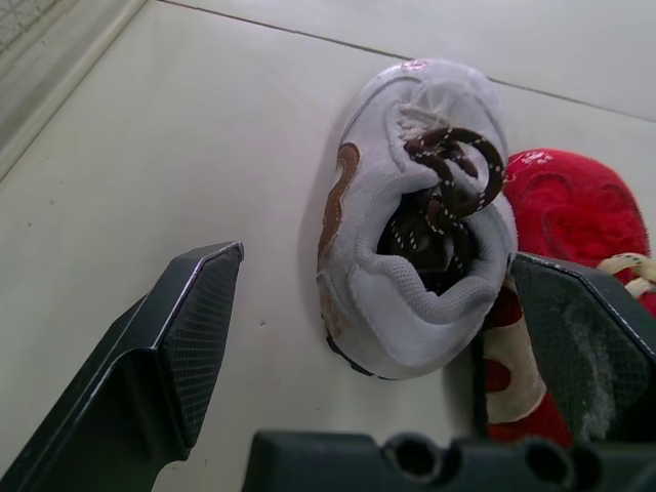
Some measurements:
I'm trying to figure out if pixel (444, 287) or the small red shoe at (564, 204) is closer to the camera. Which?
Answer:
pixel (444, 287)
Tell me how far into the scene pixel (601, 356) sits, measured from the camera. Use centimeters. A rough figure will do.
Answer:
7
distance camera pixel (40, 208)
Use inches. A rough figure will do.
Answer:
6
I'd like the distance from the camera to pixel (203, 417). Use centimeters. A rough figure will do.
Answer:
7
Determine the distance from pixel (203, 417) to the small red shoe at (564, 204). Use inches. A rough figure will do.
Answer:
6
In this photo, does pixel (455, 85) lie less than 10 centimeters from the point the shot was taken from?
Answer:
no
